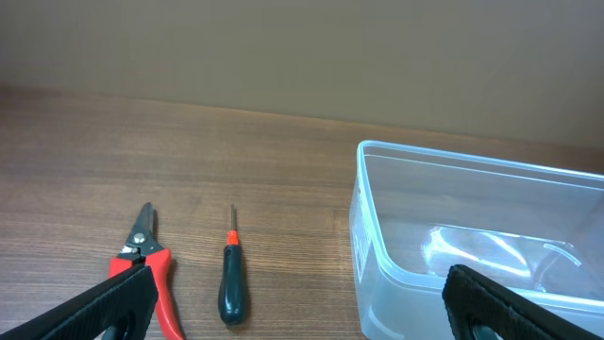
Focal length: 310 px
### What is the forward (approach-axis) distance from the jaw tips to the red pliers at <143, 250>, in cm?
It's 15.1 centimeters.

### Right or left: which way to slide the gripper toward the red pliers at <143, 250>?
Left!

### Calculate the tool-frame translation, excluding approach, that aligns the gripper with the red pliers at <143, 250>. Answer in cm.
Shift 14.7 centimeters to the left and 11.9 centimeters down.

